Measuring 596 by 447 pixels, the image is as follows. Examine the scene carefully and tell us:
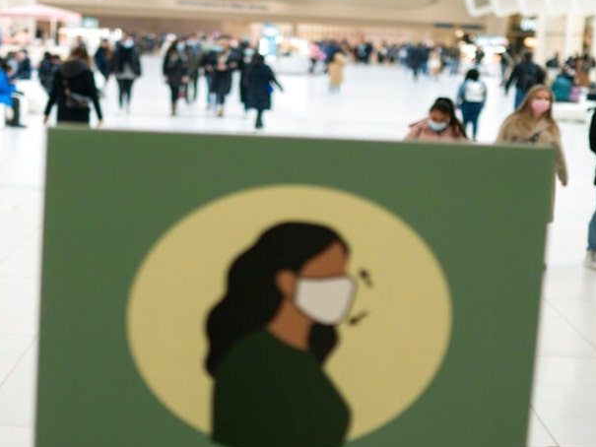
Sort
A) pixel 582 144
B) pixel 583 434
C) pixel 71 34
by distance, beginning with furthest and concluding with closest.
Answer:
pixel 71 34, pixel 582 144, pixel 583 434

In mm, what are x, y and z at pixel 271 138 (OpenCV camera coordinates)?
(-39, -126, 1925)

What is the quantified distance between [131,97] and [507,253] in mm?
28556

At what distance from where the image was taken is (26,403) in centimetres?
571

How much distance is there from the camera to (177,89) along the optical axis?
82.5 feet

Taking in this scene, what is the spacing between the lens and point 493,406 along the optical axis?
6.65 ft

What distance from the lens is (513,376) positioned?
2.02m

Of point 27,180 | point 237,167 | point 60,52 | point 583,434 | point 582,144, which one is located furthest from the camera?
point 60,52

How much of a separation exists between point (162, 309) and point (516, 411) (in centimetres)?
58

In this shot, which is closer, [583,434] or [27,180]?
[583,434]

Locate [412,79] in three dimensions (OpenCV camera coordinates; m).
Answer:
(4.47, -5.65, 51.07)

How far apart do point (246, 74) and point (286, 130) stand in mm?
1175

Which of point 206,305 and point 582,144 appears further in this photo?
point 582,144

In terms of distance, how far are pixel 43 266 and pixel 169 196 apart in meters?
0.22

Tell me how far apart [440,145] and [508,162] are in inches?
4.2

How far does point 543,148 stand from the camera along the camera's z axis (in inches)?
77.0

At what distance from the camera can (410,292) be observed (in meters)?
1.97

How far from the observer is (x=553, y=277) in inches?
382

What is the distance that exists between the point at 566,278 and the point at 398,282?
7857 millimetres

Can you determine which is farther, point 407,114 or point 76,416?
point 407,114

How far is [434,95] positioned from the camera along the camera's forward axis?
37.3m

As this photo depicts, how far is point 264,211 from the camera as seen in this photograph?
6.36ft

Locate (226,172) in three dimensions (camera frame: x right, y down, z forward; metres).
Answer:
(-0.11, -0.08, 1.93)
